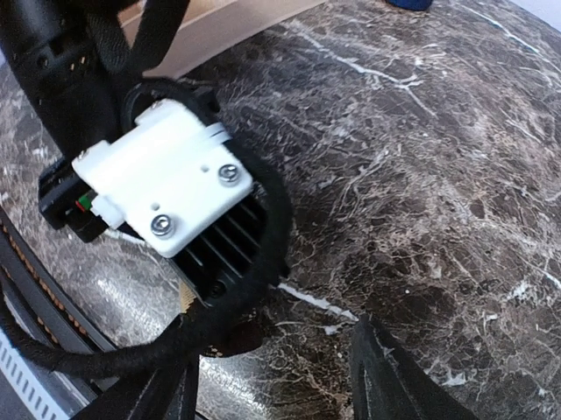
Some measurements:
Question: At what distance from the camera does the spot at pixel x=201, y=85 appear (inches)?
Answer: In this image, the depth of the spot at pixel x=201, y=85 is roughly 11.0 inches.

Question: At what distance from the camera does the spot at pixel x=359, y=145 appear (inches)?
Answer: In this image, the depth of the spot at pixel x=359, y=145 is roughly 9.3 inches.

Question: At what distance from the camera does the spot at pixel x=333, y=191 appear (inches)?
Answer: In this image, the depth of the spot at pixel x=333, y=191 is roughly 8.8 inches.

Question: At what distance from the camera does the spot at pixel x=30, y=117 appear (inches)?
Answer: In this image, the depth of the spot at pixel x=30, y=117 is roughly 12.0 inches.

Question: At what distance from the camera does the spot at pixel x=163, y=317 appear (inches)?
Answer: In this image, the depth of the spot at pixel x=163, y=317 is roughly 7.9 inches.

Question: At what distance from the camera does the spot at pixel x=437, y=160 appear (inches)?
Answer: In this image, the depth of the spot at pixel x=437, y=160 is roughly 8.9 inches.

Question: Would the spot at pixel x=453, y=100 be more than 5 inches from the camera in this shot? True or false?
Answer: True.

